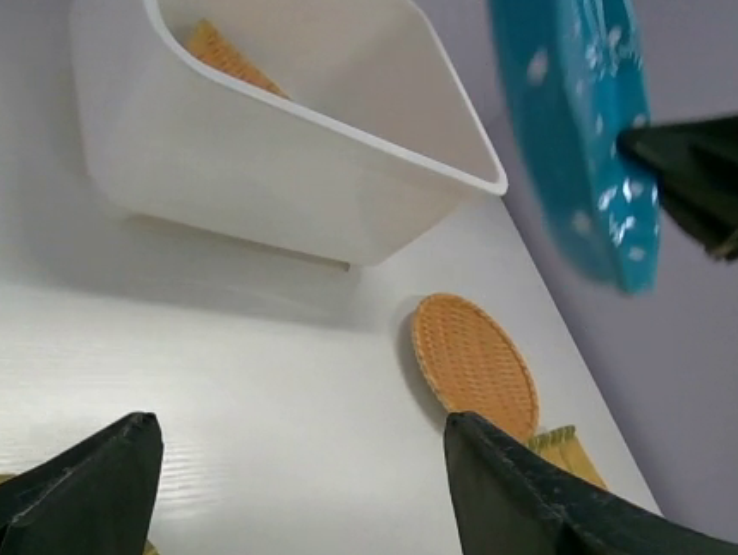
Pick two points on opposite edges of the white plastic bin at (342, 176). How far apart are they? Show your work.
Physical span: about 35.8 cm
Edges: (73, 38), (484, 133)
Apparent span = sqrt((484 - 73)^2 + (133 - 38)^2) = 422 px
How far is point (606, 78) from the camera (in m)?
0.350
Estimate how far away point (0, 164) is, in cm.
47.2
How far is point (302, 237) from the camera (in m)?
0.583
